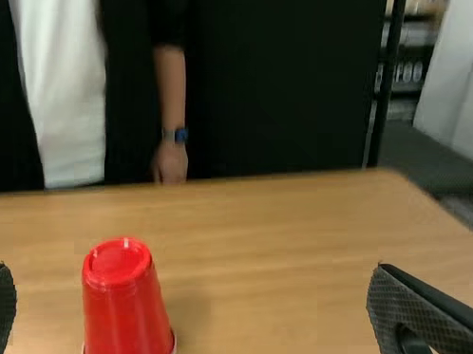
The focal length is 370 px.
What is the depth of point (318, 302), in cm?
42.3
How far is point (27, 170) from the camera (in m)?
0.70
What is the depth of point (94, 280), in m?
0.31
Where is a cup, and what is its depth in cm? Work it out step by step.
Position in the image: (129, 340)
Opposite edges: (84, 307), (164, 306)
Span in the image = sqrt((164 - 84)**2 + (307 - 306)**2) = 80 px
Physical span ~ 7.3 cm
Distance from the camera = focal length * physical span / span in the image = 370 * 7.3 / 80 = 33.8 cm
